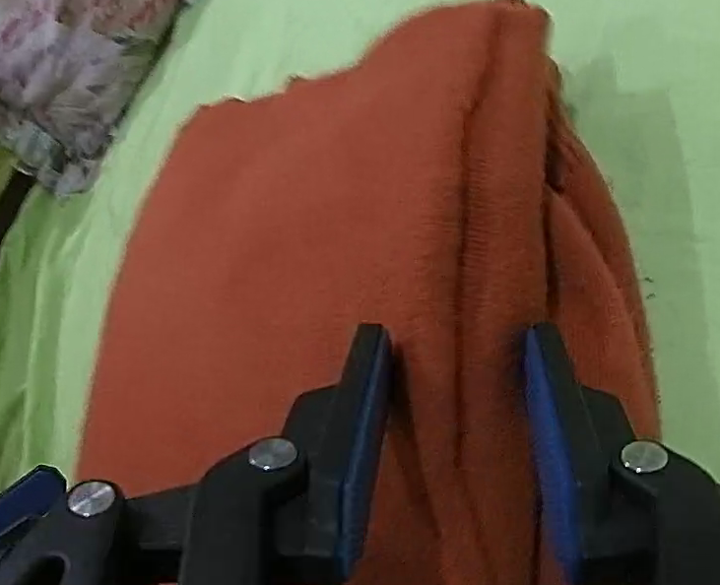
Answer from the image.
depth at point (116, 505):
0.078 meters
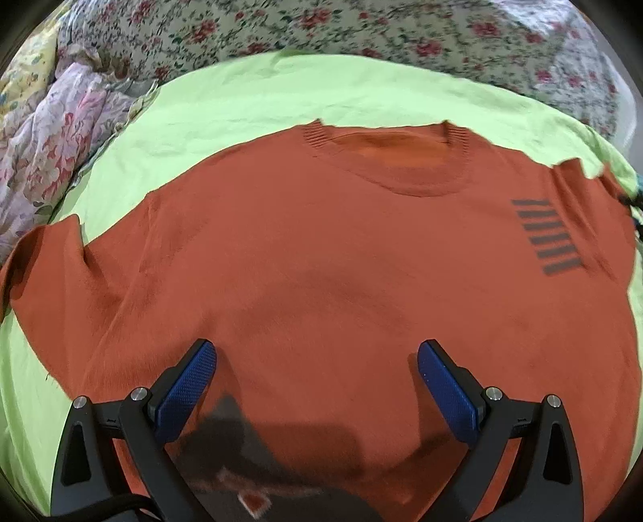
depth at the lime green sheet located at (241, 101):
0.248 meters
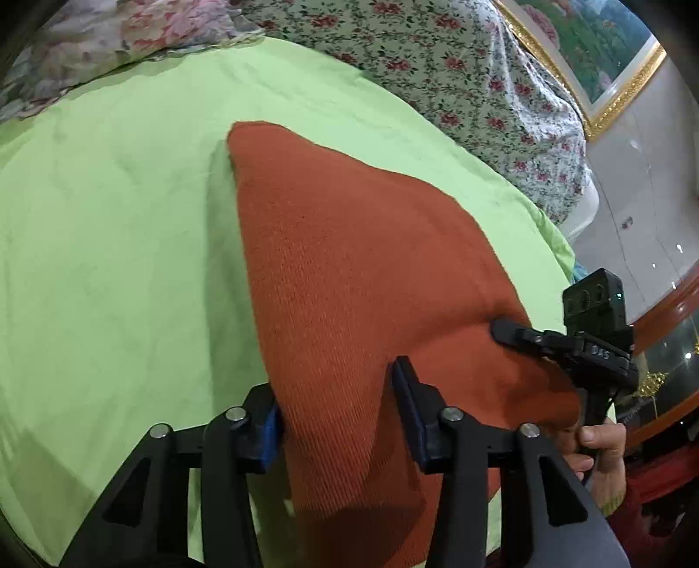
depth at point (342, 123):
0.353 meters
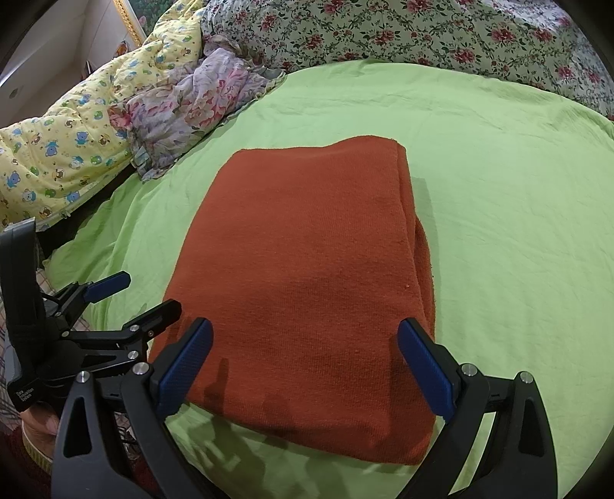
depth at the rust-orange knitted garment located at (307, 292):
0.143 meters
